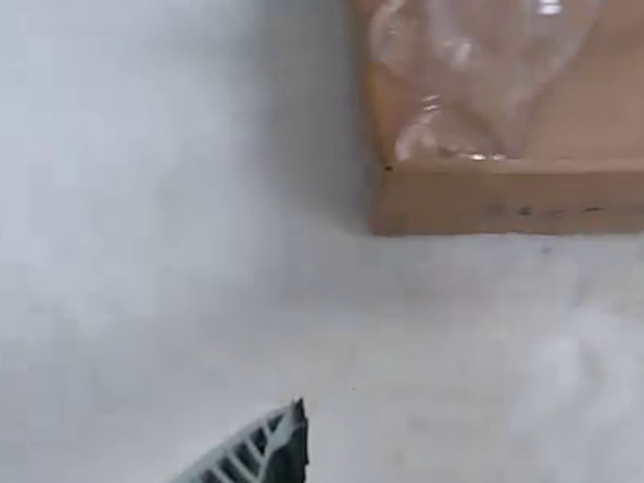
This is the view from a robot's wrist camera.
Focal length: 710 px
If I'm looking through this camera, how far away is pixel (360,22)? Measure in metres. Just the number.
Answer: 0.249
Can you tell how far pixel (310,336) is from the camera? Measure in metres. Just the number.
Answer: 0.228
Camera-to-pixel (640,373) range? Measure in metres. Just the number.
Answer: 0.221
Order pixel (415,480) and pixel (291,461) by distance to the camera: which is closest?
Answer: pixel (291,461)
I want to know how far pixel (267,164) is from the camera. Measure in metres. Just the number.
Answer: 0.249
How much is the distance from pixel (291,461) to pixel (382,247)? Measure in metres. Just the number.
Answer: 0.132
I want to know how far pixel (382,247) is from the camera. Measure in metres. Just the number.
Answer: 0.237
